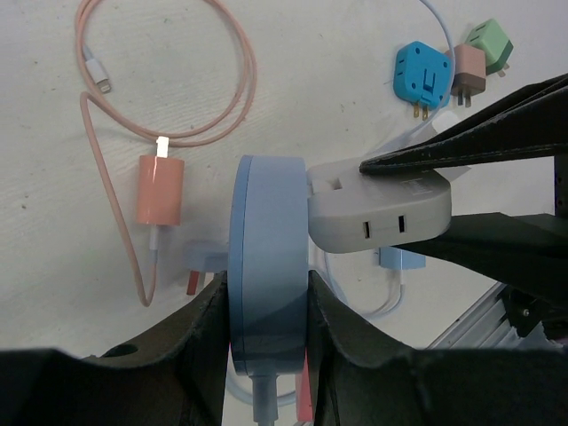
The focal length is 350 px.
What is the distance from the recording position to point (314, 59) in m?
0.30

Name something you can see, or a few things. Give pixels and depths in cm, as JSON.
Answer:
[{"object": "table", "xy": [311, 80], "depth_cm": 30.2}, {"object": "plug", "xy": [377, 209], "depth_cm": 12.3}, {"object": "blue socket", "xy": [268, 257], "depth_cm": 11.8}]

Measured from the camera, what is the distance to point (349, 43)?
0.32m

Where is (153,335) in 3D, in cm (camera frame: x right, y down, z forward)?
(-3.2, 2.8, 8.0)

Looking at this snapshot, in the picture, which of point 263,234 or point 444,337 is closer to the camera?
point 263,234

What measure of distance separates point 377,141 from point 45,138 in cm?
27.0

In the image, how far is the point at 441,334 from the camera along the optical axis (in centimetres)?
38.3

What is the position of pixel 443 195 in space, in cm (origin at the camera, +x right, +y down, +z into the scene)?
(5.5, -0.7, 12.3)

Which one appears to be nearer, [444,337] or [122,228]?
[122,228]

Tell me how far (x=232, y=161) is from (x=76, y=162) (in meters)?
0.11

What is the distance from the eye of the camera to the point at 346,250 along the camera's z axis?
5.10 inches

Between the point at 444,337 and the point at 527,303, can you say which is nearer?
the point at 444,337

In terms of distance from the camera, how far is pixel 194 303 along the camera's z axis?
103 millimetres

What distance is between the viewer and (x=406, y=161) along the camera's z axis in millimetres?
130

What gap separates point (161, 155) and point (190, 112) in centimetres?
5.1

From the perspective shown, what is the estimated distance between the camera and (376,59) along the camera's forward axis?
0.34m

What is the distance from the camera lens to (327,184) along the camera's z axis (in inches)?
5.80
